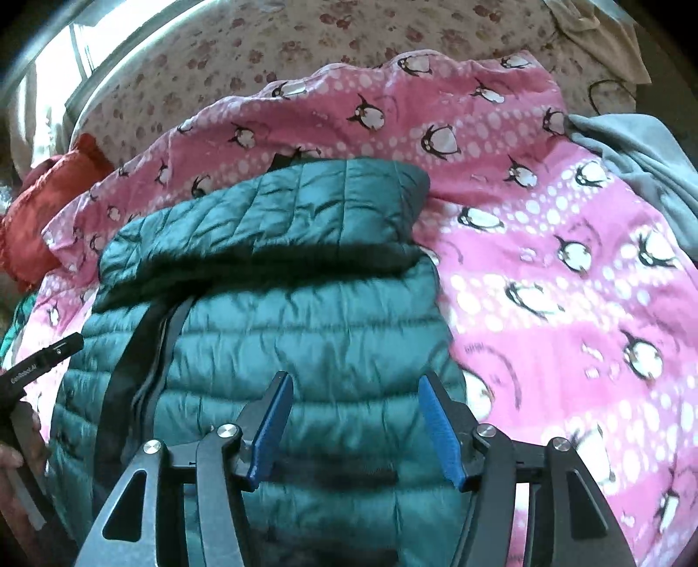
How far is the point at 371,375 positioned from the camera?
14.1 cm

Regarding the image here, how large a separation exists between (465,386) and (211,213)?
0.874ft

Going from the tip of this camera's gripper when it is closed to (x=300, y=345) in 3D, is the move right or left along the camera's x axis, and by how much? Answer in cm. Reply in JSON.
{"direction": "left", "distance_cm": 3.2}

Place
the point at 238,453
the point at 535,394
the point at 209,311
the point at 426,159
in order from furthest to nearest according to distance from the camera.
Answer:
the point at 426,159
the point at 209,311
the point at 535,394
the point at 238,453

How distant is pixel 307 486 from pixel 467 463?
0.085 meters

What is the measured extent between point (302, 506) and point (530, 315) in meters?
0.204

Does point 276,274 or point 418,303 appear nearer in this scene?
point 418,303

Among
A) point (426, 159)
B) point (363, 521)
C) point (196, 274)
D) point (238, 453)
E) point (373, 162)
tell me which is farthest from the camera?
point (426, 159)

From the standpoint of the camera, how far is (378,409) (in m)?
0.131

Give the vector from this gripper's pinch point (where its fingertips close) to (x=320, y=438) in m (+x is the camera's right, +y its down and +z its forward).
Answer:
(-0.017, 0.030, -0.003)

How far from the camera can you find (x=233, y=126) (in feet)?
1.018

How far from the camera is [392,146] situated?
0.313 metres

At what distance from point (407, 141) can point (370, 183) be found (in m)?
0.139

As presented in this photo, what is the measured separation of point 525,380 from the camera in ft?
0.481

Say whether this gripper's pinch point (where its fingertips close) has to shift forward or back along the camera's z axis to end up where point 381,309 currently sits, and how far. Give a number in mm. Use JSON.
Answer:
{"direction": "forward", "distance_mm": 40}

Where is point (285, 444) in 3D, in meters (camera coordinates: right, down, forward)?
(-0.035, 0.071, 0.126)

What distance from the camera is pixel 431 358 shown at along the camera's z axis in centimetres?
13.8

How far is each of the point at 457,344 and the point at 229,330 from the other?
6.29 inches

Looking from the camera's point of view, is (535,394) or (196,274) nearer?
(535,394)

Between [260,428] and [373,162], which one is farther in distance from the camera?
[373,162]

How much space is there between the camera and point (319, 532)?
0.312ft

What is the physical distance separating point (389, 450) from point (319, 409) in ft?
0.141

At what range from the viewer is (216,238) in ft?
0.672

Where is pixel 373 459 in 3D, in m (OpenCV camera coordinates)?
(0.011, 0.074, 0.118)

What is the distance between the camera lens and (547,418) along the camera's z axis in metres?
0.127

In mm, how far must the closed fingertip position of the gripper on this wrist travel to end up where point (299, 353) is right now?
44

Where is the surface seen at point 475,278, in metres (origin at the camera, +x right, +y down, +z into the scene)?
(0.107, -0.026, 0.216)
